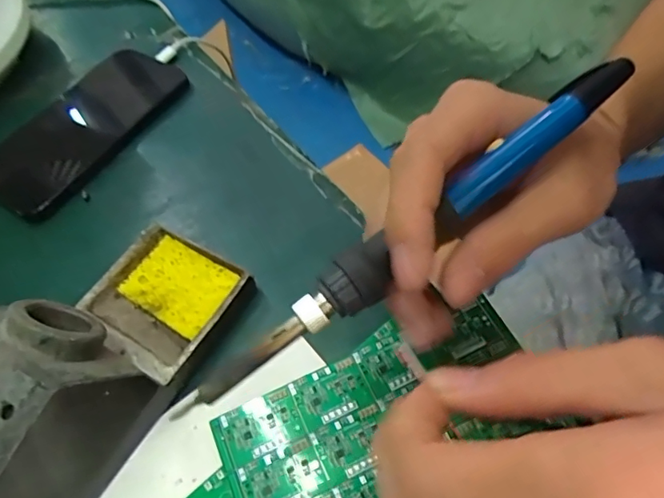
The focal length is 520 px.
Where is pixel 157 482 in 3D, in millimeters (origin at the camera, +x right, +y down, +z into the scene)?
(-78, 104, 230)

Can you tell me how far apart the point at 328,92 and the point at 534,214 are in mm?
1312

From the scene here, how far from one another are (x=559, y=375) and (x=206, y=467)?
0.158 metres

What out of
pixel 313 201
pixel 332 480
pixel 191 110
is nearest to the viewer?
pixel 332 480

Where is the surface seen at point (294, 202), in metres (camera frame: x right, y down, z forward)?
(-0.022, -0.028, 0.312)

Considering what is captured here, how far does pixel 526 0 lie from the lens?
109.0 centimetres

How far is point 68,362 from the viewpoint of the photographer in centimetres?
20.1

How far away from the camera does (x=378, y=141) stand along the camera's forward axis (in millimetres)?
1337

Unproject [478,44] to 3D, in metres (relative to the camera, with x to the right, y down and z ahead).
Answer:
(0.317, -0.441, 1.120)

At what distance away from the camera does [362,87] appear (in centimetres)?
128.6

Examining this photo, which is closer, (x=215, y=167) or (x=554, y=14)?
(x=215, y=167)

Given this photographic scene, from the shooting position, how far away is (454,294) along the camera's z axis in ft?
0.619

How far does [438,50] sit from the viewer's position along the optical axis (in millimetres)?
1155

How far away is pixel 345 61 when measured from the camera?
1.295m

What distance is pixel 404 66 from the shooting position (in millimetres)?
1201

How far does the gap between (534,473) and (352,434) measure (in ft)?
0.397

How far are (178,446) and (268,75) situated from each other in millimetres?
1483

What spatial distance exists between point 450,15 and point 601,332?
0.974 m

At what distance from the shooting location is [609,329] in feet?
1.085

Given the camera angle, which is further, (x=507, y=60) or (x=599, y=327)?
(x=507, y=60)

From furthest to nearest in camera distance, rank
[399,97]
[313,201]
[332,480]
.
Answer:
[399,97], [313,201], [332,480]

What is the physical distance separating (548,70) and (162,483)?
109.7cm

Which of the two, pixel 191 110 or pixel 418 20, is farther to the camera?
pixel 418 20
